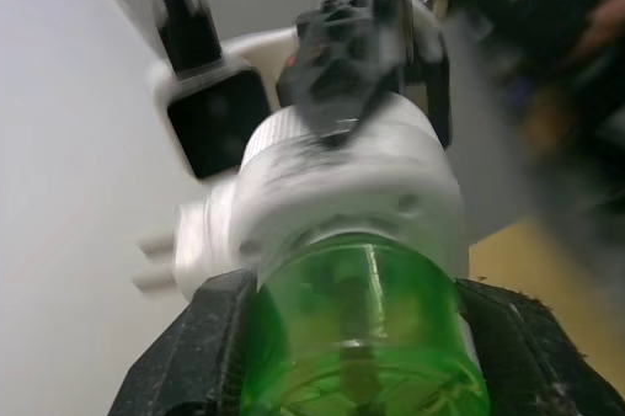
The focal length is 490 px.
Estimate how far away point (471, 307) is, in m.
0.09
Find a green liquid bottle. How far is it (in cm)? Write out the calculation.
Position in the image: (364, 389)
Opposite edges: (247, 358), (474, 358)
Size in the image = 474 - 247 = 227 px
Real size ≈ 3.7 cm
Distance from the camera = focal length * real size / size in the image = 490 * 3.7 / 227 = 8.0 cm
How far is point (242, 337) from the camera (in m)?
0.08
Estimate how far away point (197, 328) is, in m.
0.08
